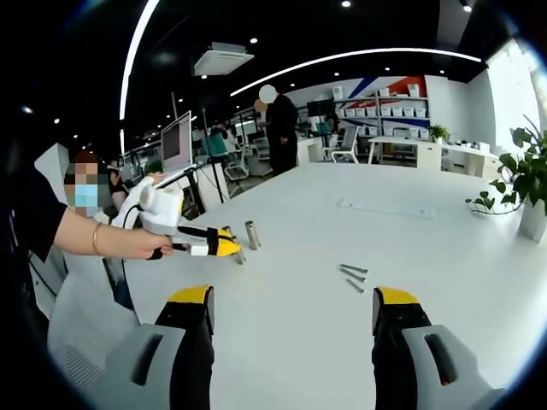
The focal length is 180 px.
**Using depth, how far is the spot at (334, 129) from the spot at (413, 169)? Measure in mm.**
Looks like 3817 mm.

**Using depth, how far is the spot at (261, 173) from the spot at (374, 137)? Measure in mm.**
Looks like 3408 mm.

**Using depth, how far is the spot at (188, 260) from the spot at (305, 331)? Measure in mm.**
Looks like 319 mm.

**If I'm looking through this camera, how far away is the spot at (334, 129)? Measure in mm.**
The depth is 4116 mm.

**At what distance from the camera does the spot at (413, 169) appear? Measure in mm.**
That's 792 mm.

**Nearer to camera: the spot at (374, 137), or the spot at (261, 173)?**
The spot at (261, 173) is closest.

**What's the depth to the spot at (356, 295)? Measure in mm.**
The spot at (356, 295) sits about 238 mm away.

